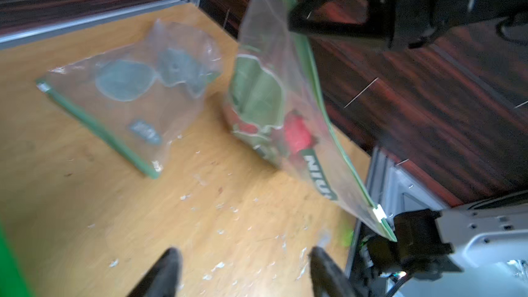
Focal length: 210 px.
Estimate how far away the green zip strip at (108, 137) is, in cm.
34.2
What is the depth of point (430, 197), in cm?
59.1
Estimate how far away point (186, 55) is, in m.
0.407
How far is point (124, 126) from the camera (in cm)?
36.1
